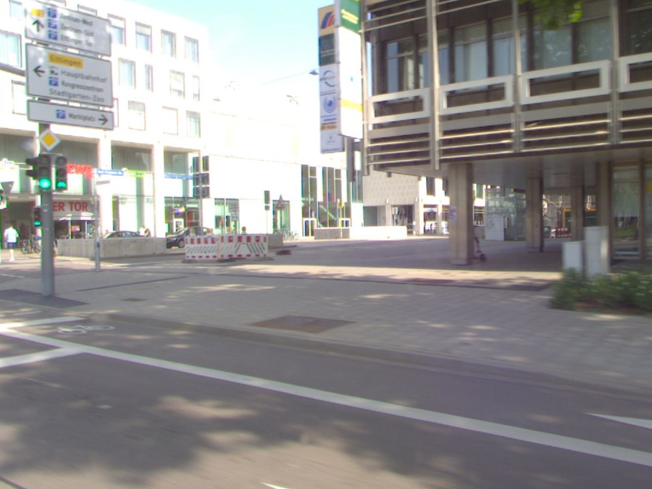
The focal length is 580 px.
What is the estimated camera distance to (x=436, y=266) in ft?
58.9

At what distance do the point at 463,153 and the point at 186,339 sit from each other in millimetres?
10346

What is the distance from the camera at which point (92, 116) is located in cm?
1531

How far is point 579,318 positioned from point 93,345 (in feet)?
23.4

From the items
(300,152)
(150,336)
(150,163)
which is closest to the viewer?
(150,336)

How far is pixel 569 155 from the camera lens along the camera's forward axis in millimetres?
15603

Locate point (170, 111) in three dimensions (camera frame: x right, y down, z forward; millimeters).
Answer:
(-14693, -12333, 57500)

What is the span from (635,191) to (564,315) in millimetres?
10511

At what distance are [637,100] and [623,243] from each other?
8827mm

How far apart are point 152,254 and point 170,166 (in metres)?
31.4

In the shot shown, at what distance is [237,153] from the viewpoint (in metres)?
67.5

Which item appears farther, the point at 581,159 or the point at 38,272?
the point at 38,272

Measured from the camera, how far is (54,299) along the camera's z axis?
13840 millimetres

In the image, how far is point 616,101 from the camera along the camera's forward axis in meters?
13.5

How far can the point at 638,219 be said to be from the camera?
55.7 ft

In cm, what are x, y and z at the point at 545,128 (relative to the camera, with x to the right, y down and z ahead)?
(576, -293, 1460)

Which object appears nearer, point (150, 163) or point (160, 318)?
point (160, 318)

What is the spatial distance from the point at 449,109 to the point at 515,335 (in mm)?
10039

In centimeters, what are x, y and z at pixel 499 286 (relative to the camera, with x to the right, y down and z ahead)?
(392, 92, 1274)

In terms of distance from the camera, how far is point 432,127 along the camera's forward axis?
16.6 m

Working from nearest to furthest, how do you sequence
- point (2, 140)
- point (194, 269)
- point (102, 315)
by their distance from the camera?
point (102, 315), point (194, 269), point (2, 140)

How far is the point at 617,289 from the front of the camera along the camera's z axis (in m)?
9.26

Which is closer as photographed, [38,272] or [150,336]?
[150,336]
